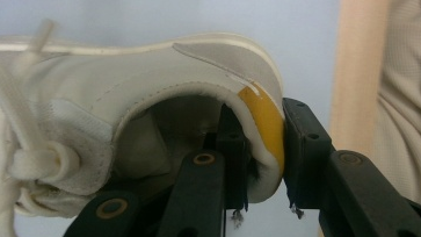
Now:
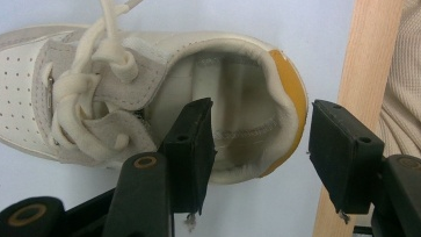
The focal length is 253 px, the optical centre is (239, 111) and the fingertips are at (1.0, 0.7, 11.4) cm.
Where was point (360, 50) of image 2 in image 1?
[352, 36]
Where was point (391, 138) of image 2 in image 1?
[391, 124]
